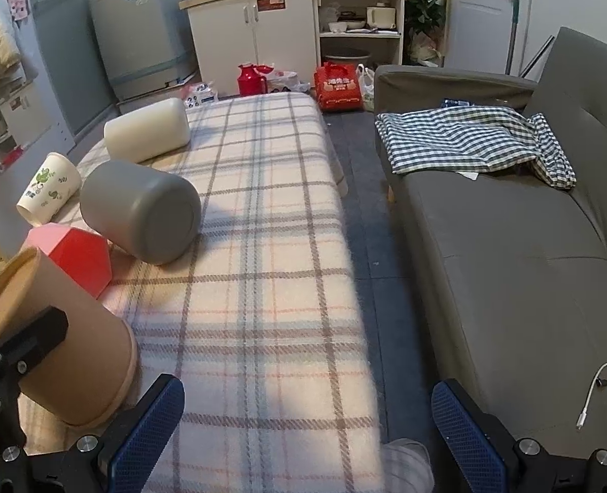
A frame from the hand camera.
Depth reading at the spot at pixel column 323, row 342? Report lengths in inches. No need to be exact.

7in

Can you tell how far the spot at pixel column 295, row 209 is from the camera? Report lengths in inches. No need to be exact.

10in

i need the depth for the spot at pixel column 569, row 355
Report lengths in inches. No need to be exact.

13in

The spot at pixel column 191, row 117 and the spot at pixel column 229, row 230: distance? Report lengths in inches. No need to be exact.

12in

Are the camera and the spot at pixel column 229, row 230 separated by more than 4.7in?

yes

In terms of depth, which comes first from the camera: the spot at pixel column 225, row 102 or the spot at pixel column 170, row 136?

the spot at pixel column 170, row 136

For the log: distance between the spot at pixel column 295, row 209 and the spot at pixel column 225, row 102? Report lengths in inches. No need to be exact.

13in

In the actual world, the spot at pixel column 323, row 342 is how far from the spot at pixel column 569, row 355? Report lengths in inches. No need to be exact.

17in

